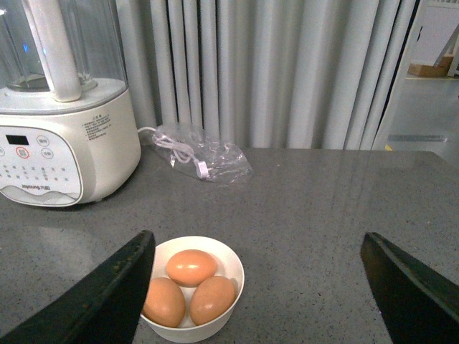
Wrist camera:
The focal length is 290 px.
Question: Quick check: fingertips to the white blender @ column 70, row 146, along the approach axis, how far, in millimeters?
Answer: 281 mm

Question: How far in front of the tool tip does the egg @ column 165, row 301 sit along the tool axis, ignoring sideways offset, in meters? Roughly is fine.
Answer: 0.10 m

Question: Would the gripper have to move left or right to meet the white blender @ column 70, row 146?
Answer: left

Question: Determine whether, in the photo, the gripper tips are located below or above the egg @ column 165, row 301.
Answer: above

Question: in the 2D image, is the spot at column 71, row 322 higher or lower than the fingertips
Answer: lower

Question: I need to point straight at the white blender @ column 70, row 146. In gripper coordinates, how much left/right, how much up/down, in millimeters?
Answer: left: 228 mm and down: 91 mm

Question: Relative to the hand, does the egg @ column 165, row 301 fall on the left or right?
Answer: left

